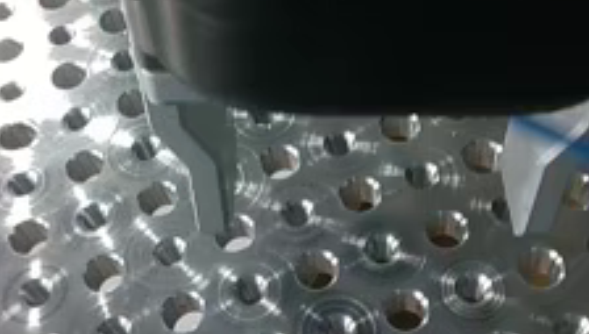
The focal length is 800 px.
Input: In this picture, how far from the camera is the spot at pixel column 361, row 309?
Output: about 15.9 centimeters
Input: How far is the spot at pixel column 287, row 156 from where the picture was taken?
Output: about 18.1 centimeters
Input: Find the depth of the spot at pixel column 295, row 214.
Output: about 17.2 centimeters
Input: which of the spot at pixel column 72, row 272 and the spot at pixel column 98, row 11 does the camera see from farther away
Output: the spot at pixel column 98, row 11
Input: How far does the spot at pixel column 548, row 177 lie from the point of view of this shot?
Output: about 14.2 centimeters
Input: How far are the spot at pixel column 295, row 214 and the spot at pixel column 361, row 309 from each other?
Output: about 2.6 centimeters
